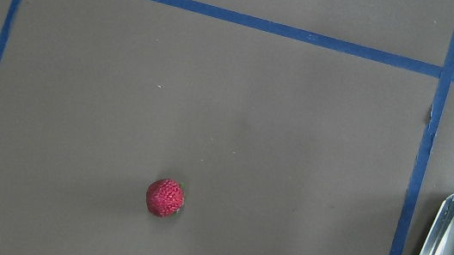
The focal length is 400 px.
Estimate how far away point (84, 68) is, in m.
0.37
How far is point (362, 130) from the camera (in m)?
0.34
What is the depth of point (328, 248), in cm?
34.1
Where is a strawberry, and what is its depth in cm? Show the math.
Location: (165, 197)
Endpoints: (146, 197), (184, 197)
Apparent size = 184 − 146 = 38 px
Real size ≈ 3.1 cm
Distance = focal length × real size ÷ apparent size = 400 × 3.1 ÷ 38 = 32.6 cm
